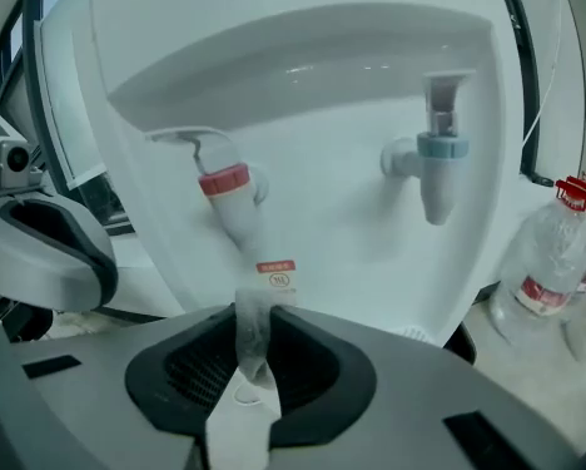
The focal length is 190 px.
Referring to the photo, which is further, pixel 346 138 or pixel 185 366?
pixel 346 138

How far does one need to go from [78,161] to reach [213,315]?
134.2 centimetres

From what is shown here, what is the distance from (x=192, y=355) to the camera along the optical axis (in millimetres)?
61

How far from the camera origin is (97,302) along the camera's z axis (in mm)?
58

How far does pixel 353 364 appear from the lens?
0.183 feet

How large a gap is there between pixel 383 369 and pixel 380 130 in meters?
0.133

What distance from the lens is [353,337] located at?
0.072m

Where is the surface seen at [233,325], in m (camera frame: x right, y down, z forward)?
(-0.030, 0.050, 0.096)

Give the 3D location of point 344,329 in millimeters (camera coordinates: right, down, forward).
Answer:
(23, 40, 79)

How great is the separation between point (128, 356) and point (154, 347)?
1.0 cm

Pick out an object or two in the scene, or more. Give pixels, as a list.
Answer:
- blue tap [437,152]
- white water dispenser [326,54]

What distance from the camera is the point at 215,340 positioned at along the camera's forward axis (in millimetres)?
79

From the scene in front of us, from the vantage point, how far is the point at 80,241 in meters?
0.065

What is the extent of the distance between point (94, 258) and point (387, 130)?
0.639 ft

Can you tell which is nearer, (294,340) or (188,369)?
(188,369)

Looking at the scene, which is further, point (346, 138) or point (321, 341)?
point (346, 138)

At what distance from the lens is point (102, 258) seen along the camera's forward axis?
6.8cm

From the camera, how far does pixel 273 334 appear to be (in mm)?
96
